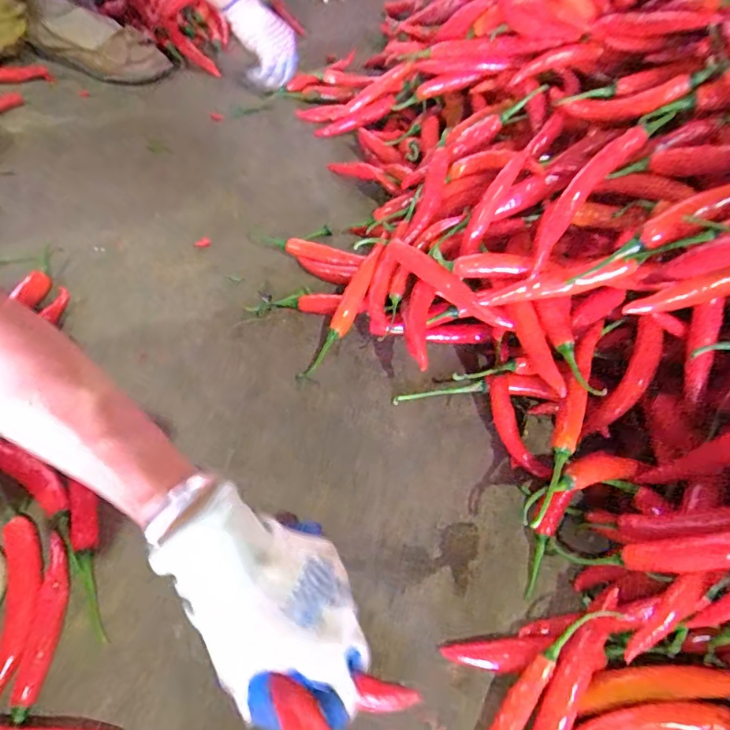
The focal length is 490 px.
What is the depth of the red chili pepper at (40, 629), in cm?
32.5
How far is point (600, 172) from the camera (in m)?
0.385
